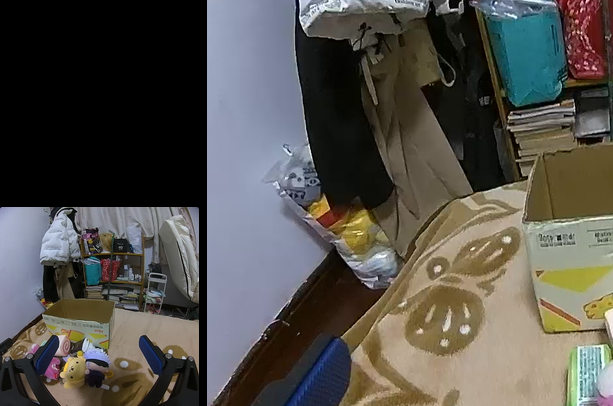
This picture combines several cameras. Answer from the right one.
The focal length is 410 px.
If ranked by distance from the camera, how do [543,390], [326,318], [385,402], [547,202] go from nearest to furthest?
1. [543,390]
2. [385,402]
3. [547,202]
4. [326,318]

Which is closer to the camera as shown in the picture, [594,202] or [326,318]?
[594,202]

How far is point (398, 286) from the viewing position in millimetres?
499

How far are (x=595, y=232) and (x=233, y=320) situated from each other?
40.43 inches

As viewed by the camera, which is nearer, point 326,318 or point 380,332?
point 380,332

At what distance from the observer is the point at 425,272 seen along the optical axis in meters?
0.499

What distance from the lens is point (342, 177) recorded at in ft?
3.470

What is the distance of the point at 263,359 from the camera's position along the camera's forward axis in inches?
41.66

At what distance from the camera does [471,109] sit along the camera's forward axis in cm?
120.5

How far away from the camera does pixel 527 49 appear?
0.944 meters

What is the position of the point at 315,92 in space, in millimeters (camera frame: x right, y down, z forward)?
(-252, -275, 994)

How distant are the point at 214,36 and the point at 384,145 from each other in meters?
0.595

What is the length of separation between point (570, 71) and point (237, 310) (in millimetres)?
1118

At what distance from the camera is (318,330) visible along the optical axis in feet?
4.000

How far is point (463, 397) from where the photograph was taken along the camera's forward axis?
1.019 ft

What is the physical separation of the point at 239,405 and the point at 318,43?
0.960 meters

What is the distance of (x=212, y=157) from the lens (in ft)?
3.241

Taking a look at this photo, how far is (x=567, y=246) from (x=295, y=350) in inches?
42.93

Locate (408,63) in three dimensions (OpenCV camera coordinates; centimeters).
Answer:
(-1.8, -37.5, 106.5)

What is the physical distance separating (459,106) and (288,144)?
530 millimetres

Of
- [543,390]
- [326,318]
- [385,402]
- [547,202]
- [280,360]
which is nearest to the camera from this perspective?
[543,390]

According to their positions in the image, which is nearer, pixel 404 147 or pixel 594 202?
pixel 594 202

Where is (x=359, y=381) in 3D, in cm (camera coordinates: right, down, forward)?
(-5.8, 17.2, 37.1)
